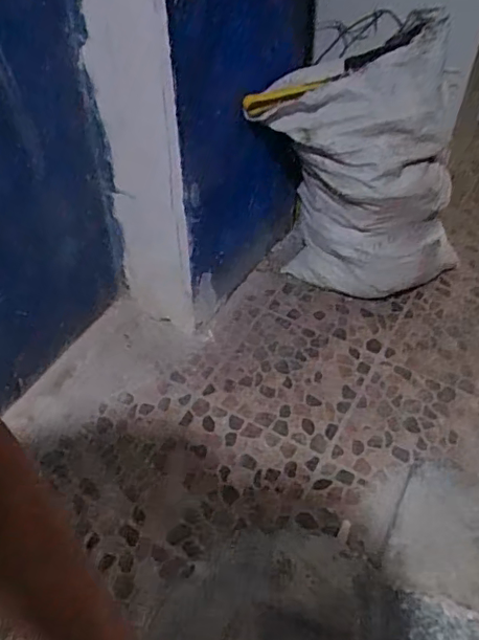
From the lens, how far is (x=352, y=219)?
1.361 meters

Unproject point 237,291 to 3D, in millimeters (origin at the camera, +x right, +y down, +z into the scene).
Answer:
(-4, -75, 1563)

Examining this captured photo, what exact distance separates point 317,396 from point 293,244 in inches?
17.07

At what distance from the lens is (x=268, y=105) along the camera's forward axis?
1256 millimetres

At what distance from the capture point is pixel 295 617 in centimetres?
62.7

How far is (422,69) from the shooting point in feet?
4.016

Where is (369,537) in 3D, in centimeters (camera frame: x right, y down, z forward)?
(24.5, 40.9, 111.1)

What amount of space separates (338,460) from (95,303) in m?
0.658

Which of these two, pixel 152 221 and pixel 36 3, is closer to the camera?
pixel 36 3

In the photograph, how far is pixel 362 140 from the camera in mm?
1216

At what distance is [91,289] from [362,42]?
2.938ft

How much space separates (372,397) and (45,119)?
3.004 ft

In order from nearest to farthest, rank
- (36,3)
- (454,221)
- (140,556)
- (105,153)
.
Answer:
1. (36,3)
2. (140,556)
3. (105,153)
4. (454,221)

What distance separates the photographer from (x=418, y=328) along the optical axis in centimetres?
148.0

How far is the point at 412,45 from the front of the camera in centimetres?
119.3

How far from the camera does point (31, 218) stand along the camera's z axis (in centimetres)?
128.5

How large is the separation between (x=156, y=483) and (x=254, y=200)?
2.365ft

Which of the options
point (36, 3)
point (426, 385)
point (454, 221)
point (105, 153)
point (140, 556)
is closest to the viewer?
point (36, 3)

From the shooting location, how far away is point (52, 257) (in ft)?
4.344

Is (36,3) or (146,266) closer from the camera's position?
(36,3)

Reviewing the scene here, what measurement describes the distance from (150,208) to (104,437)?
512mm

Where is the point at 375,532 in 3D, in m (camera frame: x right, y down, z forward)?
(0.258, 0.402, 1.119)

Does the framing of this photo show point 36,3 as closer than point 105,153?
Yes
